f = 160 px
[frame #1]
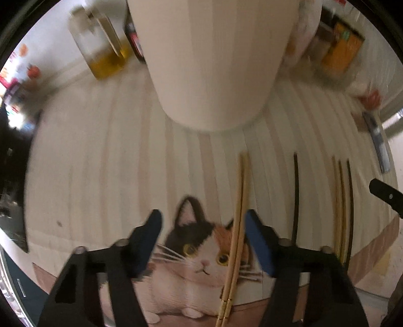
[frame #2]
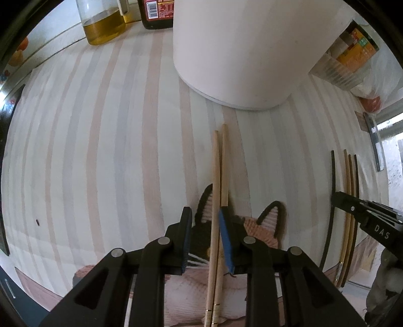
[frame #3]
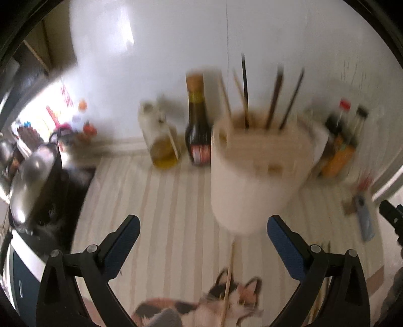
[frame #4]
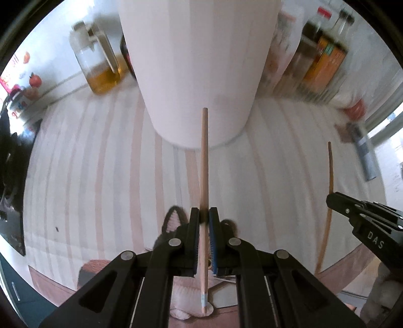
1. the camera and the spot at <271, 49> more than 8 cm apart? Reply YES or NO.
YES
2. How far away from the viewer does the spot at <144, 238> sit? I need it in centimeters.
18.8
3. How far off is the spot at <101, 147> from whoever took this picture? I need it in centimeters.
22.6
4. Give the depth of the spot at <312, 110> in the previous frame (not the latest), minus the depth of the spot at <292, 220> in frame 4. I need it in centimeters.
11.6
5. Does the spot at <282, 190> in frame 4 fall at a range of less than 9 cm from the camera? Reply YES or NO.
NO
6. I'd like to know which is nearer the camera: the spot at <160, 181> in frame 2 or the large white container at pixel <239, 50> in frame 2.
large white container at pixel <239, 50> in frame 2
